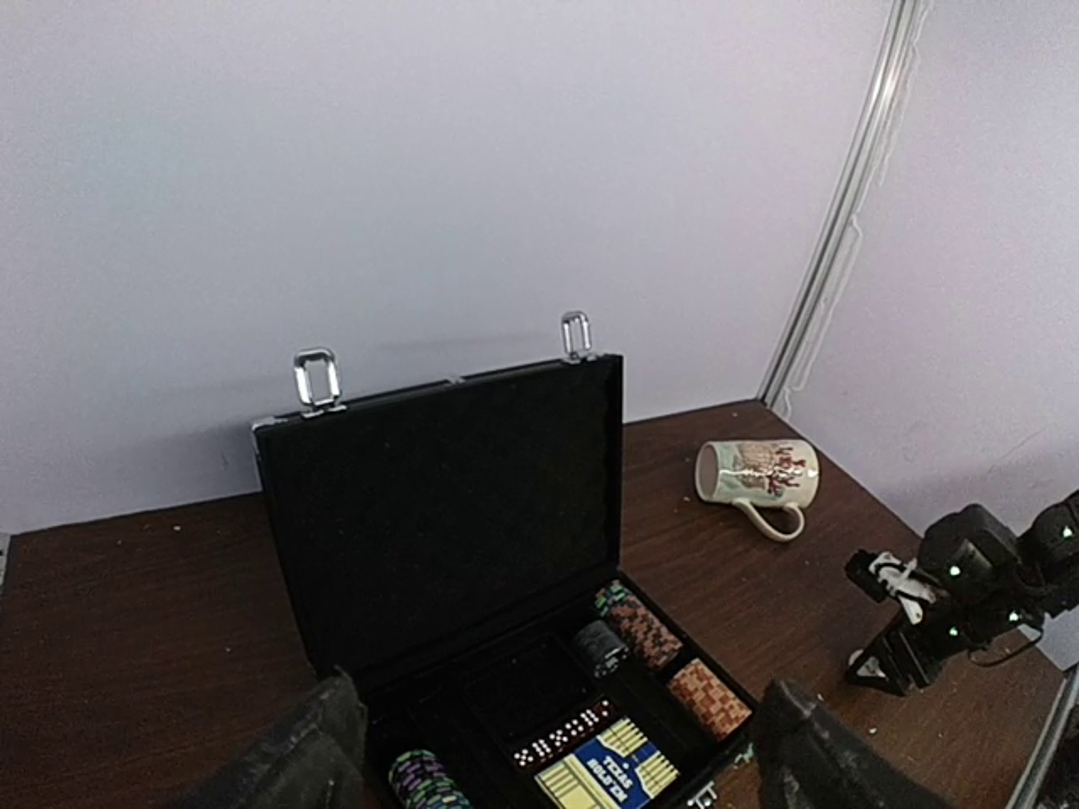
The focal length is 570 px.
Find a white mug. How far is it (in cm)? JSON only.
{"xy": [751, 476], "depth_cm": 65.3}
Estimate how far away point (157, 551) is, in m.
0.452
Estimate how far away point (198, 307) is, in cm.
42.6
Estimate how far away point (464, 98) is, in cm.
45.0
